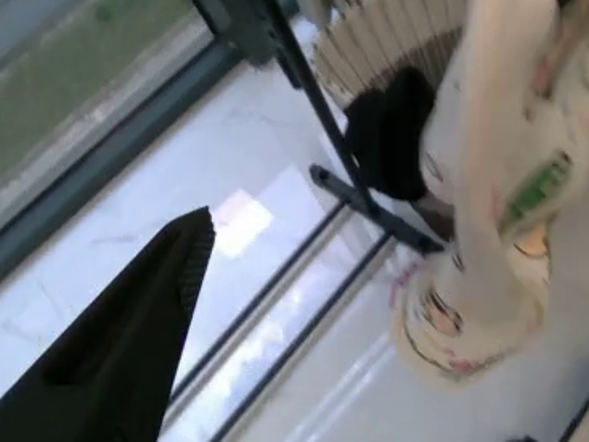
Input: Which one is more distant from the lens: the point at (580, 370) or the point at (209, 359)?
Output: The point at (209, 359).
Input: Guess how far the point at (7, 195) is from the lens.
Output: 1.439 m.
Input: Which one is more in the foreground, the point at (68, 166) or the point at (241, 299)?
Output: The point at (241, 299).
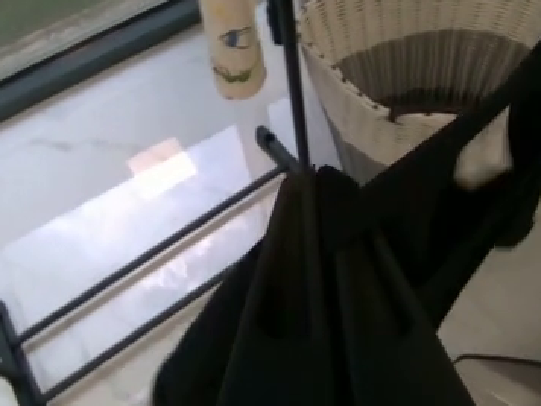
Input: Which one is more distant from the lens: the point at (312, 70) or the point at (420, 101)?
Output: The point at (420, 101).
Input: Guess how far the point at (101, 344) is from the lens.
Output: 0.997 m.
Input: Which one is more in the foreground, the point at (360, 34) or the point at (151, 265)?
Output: The point at (360, 34).
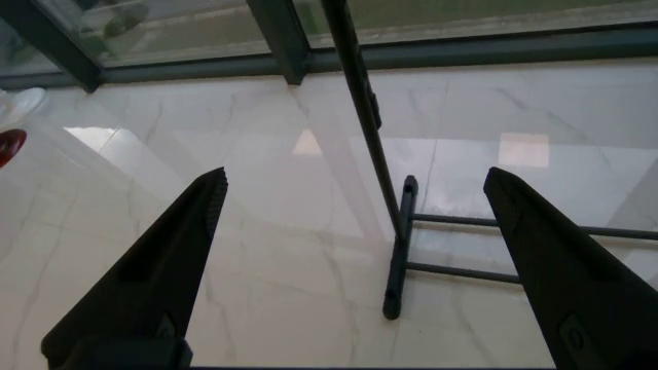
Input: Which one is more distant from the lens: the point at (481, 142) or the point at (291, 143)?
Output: The point at (291, 143).
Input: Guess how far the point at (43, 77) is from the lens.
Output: 2.236 m.
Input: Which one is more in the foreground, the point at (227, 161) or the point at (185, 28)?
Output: The point at (227, 161).
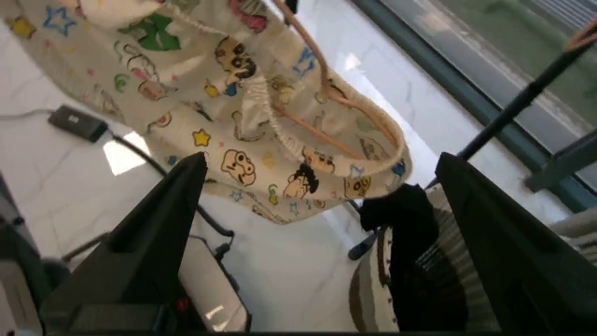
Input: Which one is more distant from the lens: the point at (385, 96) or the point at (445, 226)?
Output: The point at (385, 96).
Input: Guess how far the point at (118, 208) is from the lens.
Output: 1.100 m.
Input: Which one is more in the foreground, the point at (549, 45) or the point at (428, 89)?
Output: The point at (549, 45).
